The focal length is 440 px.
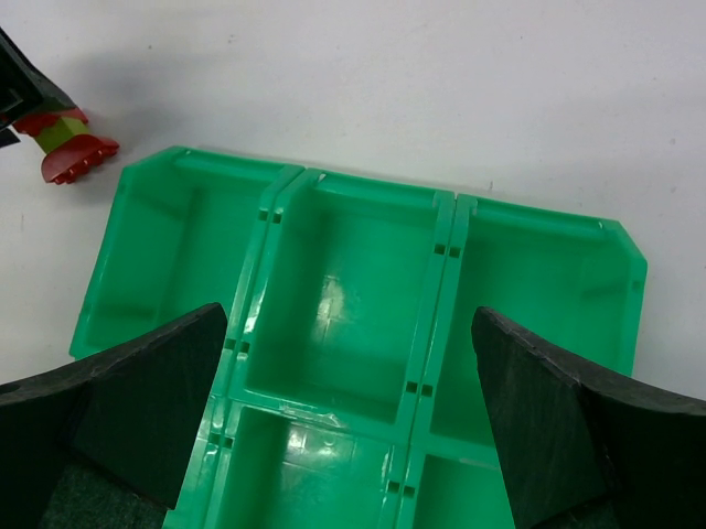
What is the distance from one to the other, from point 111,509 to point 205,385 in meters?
0.049

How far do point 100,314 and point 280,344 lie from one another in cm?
13.0

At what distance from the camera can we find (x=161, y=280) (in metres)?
0.366

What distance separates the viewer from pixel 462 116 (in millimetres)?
370

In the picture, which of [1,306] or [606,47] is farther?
[1,306]

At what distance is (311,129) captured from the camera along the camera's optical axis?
385 mm

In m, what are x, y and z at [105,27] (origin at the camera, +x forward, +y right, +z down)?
(0.424, -0.254, -0.235)

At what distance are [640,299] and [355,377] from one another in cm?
20.7

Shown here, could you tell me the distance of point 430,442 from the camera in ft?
0.856

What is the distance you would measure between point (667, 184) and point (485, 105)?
15.9 centimetres

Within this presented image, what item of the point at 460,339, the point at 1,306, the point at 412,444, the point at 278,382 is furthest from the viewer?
the point at 1,306

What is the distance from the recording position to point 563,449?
82mm

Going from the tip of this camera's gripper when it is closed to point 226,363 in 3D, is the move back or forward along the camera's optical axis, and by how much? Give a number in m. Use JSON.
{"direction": "forward", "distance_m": 0.133}

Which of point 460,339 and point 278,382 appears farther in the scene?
point 460,339

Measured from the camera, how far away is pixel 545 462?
0.294 feet

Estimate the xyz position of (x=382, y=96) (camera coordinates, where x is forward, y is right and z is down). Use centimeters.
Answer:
(38.1, 1.8, -14.7)

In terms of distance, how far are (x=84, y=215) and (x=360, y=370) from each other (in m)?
0.296

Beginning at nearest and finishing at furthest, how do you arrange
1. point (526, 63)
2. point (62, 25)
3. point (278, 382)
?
point (278, 382) → point (526, 63) → point (62, 25)

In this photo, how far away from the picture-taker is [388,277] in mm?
356

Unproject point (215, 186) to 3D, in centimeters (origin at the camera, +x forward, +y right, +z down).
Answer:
(37.0, -12.5, -6.5)

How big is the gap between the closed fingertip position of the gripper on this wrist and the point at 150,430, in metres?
0.069

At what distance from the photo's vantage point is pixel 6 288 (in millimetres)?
405

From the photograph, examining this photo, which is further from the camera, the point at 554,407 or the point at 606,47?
the point at 606,47

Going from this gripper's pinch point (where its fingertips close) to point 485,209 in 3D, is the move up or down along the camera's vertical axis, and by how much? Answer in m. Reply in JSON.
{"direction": "up", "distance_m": 0.058}

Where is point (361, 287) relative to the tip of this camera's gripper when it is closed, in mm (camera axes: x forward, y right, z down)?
(209, 5, 2)

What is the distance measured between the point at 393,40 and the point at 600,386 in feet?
1.242

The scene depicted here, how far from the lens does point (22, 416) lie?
6.4 centimetres
